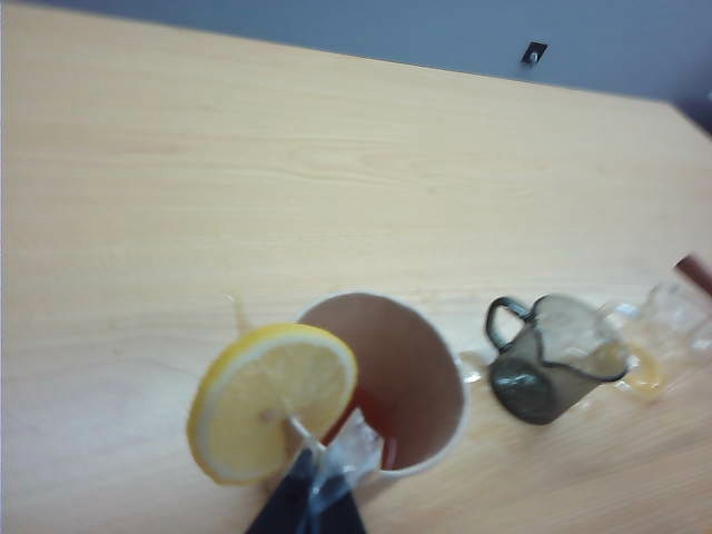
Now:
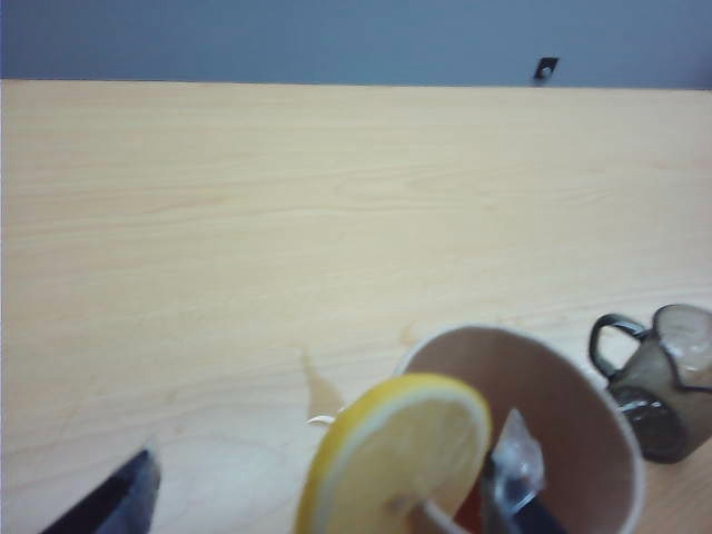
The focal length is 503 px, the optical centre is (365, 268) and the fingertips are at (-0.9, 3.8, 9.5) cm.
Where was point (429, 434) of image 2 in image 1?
[299, 368]
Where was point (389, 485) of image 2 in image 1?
[262, 401]
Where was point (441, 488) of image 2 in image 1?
[307, 409]
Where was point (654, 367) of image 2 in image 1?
[530, 344]
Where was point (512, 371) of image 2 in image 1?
[392, 332]
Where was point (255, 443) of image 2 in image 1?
[184, 371]
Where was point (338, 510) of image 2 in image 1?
[220, 413]
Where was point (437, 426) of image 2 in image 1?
[306, 363]
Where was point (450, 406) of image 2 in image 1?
[319, 350]
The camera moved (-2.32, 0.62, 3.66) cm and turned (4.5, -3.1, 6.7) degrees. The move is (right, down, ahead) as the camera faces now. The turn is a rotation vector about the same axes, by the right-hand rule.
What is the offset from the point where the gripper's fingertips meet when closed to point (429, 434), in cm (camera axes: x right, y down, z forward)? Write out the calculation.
Match in image 1: (299, 368)
Lens distortion: small
Without the rotation = (299, 368) rotated by (-4.5, 3.1, -6.7) degrees = (340, 415)
Disparity in x = 340 - 429 = -89 px
Pixels from centre = 340 - 365 = -25 px
Depth = (focal length * move right - pixels from centre * move ahead) / disparity = (503 * (-2.32) - (-25) * 3.66) / (-89) = (-1166.96 - (-91.5)) / (-89) = -1075.46 / (-89) = 12.1 cm
Right of the camera = (x - centre x) * depth / focal length = (429 - 365) * 12.1 / 503 = 1.5 cm
Down from the camera = (y - centre y) * depth / focal length = (434 - 268) * 12.1 / 503 = 4.0 cm
Offset = (right, down, depth) - fingertips = (1.5, 4.0, 12.1) - (-0.9, 3.8, 9.5) = (2.4, 0.2, 2.6) cm
Between the fingers? no
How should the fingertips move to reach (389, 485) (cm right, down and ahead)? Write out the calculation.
Match in image 1: (262, 401)
Lens distortion: small
Without the rotation = (262, 401) rotated by (-4.5, 3.1, -6.7) degrees = (307, 453)
Disparity in x = 307 - 389 = -82 px
Pixels from centre = 307 - 365 = -58 px
Depth = (focal length * move right - pixels from centre * move ahead) / disparity = (503 * (-2.32) - (-58) * 3.66) / (-82) = (-1166.96 - (-212.28)) / (-82) = -954.68 / (-82) = 11.6 cm
Right of the camera = (x - centre x) * depth / focal length = (389 - 365) * 11.6 / 503 = 0.6 cm
Down from the camera = (y - centre y) * depth / focal length = (485 - 268) * 11.6 / 503 = 5.0 cm
Offset = (right, down, depth) - fingertips = (0.6, 5.0, 11.6) - (-0.9, 3.8, 9.5) = (1.5, 1.2, 2.1) cm
Between the fingers? no
